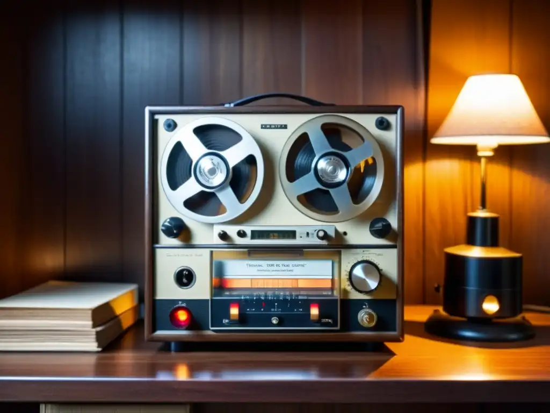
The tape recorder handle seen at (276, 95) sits 5 feet from the camera.
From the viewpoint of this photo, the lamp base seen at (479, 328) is 5 feet away.
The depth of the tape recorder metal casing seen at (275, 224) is 4 feet.
